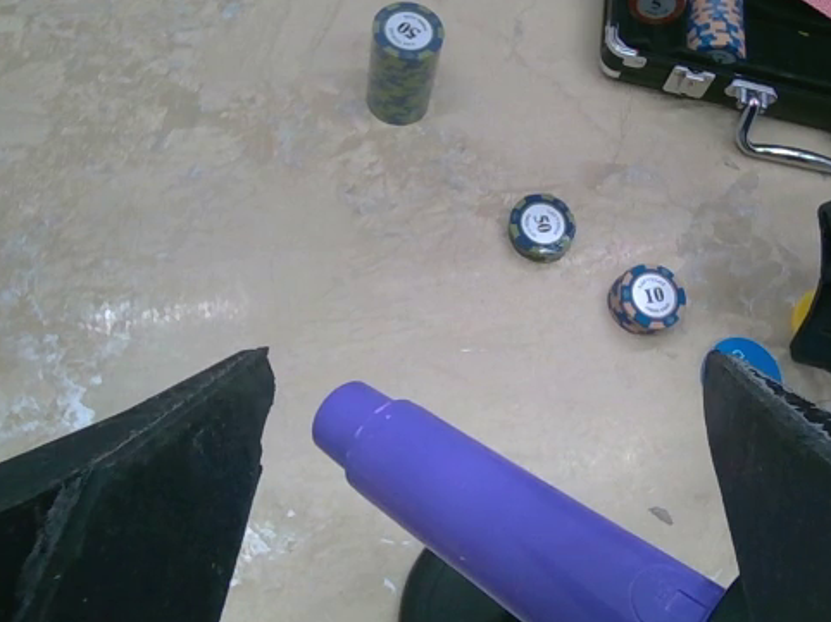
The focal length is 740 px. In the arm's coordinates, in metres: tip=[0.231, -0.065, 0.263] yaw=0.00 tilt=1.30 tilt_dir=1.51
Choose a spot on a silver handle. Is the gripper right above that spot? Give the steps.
Silver handle: at (756, 95)
Going straight down, the gripper lands at: (446, 435)
Offset right in the image ≈ 0.211 m
Offset up in the image ≈ 0.260 m
Image right, in the arm's axes = (cos(yaw), sin(yaw)) = (cos(0.00), sin(0.00)) = (1.000, 0.000)
Image up, in the arm's axes = (-sin(yaw), cos(yaw)) = (0.000, 1.000)
Move = offset right * image right + offset up * image up = 0.211 * (1.000, 0.000) + 0.260 * (0.000, 1.000) = (0.211, 0.260) m
Goal = tip + move = (0.231, -0.065) + (0.211, 0.260) = (0.442, 0.195) m
Length of the move = sqrt(0.211^2 + 0.260^2) = 0.335 m
Lined up (within 0.02 m)? 0.335 >= 0.02, so no
